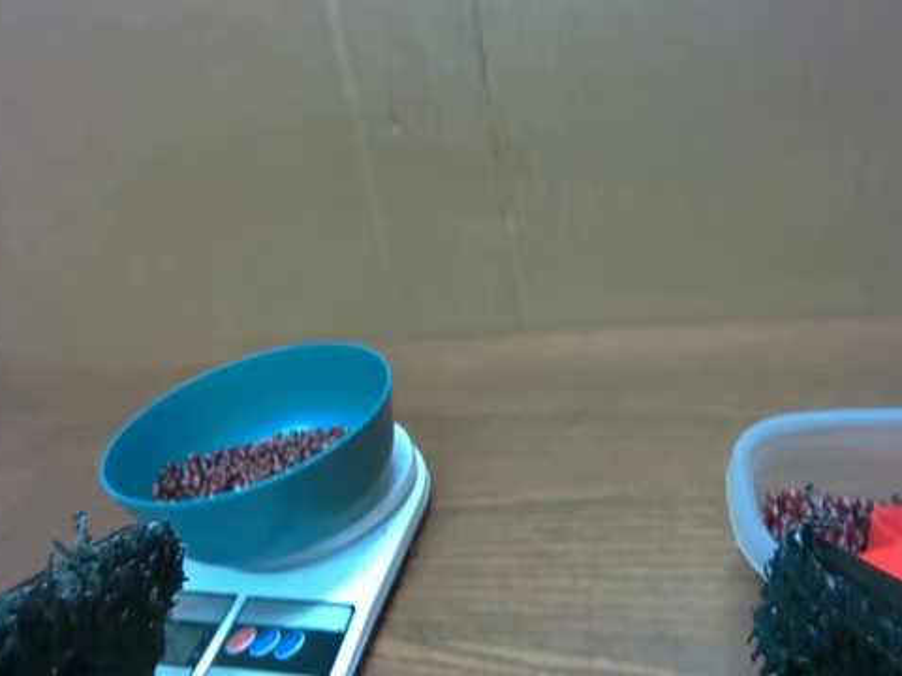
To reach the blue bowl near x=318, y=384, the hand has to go left.
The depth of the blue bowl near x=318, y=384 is 17.0 in.
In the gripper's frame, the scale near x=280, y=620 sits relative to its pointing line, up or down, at 7.6 in down.
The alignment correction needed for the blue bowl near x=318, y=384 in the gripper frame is 4.5 in to the left and 5.5 in down.
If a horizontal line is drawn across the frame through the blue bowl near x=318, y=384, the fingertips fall below it.
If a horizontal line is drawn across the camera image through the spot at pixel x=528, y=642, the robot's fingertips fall above it.
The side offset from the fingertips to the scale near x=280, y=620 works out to 4.1 in to the left.
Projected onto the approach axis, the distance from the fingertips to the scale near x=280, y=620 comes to 6.0 in.
